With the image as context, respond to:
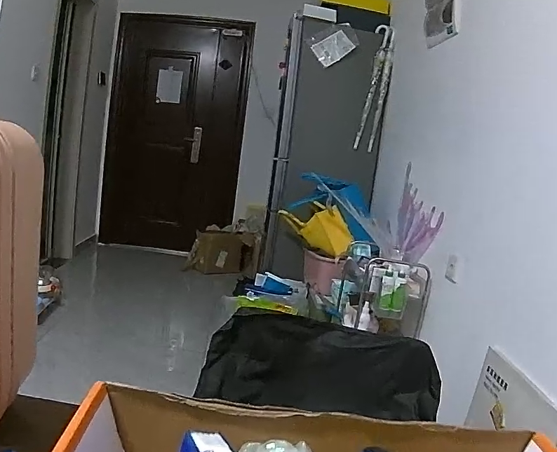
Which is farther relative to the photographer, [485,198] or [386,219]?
[386,219]

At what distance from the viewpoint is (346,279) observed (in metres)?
2.14

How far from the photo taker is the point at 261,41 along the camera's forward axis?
4391 mm

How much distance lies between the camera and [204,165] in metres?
4.55

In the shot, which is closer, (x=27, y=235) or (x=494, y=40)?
(x=27, y=235)

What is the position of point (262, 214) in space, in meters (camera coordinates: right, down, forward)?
(-0.137, -0.095, 4.440)

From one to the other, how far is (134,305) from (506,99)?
234.2 cm

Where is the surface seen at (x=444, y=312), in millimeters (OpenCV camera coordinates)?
(565, 272, 1697)

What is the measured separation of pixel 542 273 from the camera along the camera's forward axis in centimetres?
116.3

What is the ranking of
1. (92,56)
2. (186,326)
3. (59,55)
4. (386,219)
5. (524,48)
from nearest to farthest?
(524,48)
(386,219)
(186,326)
(59,55)
(92,56)

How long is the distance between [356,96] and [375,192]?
0.53m

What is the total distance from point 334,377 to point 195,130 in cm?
371.8

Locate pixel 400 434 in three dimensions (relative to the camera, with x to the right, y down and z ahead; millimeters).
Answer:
(88, 137, 332)

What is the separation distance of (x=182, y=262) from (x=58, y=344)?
1989mm

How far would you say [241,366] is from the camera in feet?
3.48

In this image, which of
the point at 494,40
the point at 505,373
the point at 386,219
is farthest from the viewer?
the point at 386,219

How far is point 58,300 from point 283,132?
5.258ft

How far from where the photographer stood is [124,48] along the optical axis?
4318 millimetres

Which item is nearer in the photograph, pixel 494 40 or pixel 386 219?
pixel 494 40

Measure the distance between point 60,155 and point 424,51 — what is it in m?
2.60

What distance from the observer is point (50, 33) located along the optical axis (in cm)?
288.9

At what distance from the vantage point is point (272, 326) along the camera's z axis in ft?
3.60

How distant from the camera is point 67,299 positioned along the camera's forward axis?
289.6cm
